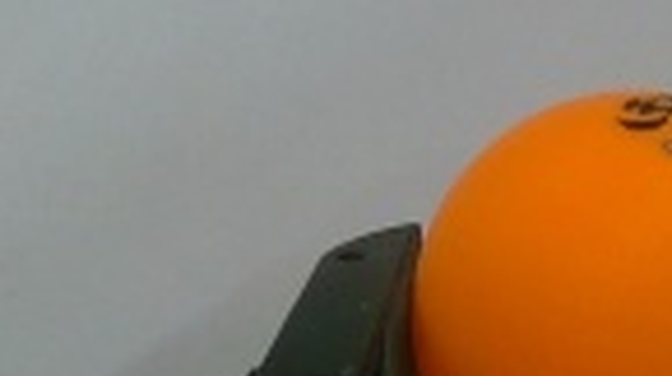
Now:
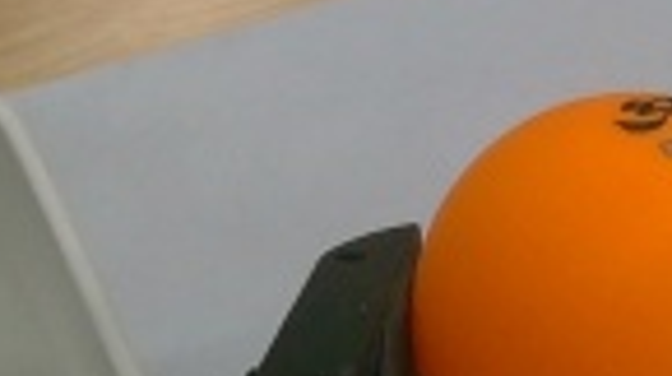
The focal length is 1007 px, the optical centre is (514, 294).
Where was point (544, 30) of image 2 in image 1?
out of view
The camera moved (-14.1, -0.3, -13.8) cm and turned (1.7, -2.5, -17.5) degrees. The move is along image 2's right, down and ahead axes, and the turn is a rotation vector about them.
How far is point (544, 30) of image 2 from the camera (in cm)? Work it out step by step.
Same point in image 1: out of view, so can't triangulate
Estimated depth ≈ 32.5 cm
